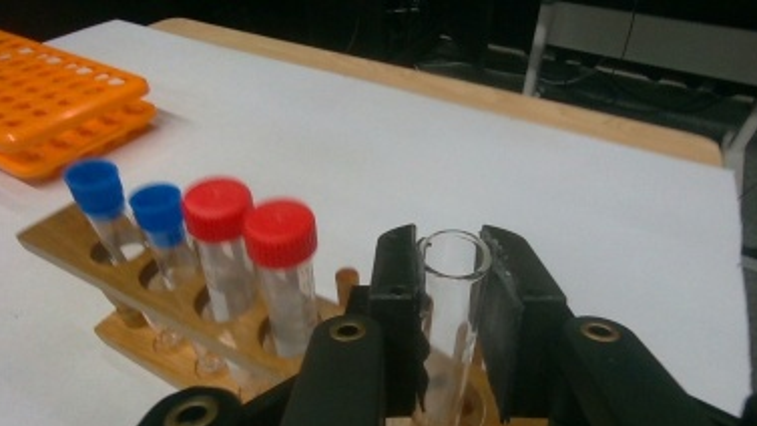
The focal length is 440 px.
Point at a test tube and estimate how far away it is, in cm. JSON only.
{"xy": [280, 230], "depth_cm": 12.2}
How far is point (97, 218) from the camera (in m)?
0.157
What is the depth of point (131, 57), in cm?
53.3
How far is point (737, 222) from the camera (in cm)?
33.0
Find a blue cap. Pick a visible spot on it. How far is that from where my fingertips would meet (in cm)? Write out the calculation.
Where the fingertips would meet: pixel (439, 266), depth: about 11.2 cm
Blue cap: pixel (91, 175), depth: about 15.3 cm
Ahead = object depth - fingertip depth = 15.3 - 11.2 = 4.1 cm
Right of the fingertips: about -11.9 cm
Down from the fingertips: about -2.9 cm
Straight-line distance = sqrt(ahead^2 + right^2 + down^2) = sqrt(4.1^2 + (-11.9)^2 + (-2.9)^2) = 12.9 cm
